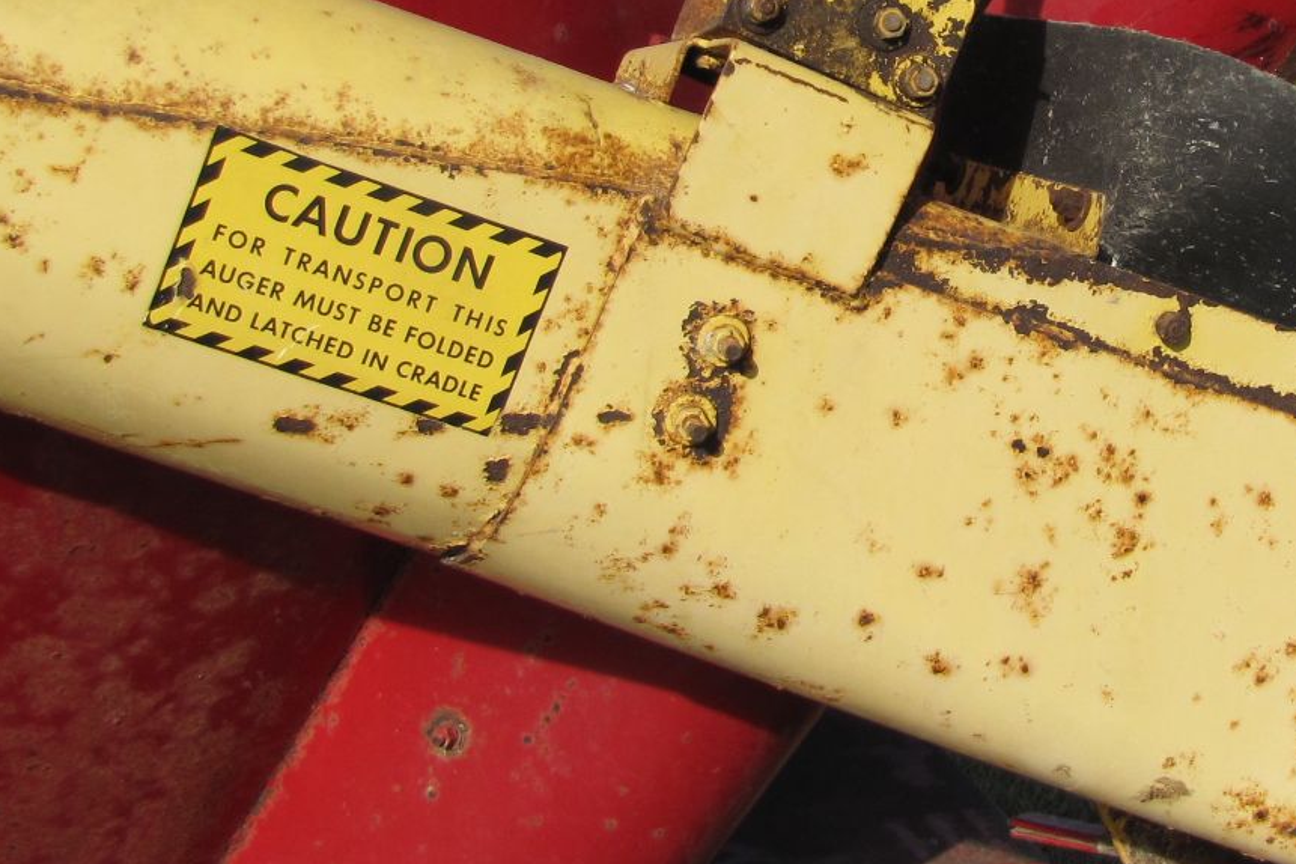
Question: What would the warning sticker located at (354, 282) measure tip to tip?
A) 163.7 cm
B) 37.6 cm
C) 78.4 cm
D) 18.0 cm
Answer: D

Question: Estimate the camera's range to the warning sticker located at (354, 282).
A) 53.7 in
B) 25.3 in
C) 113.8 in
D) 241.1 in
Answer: A

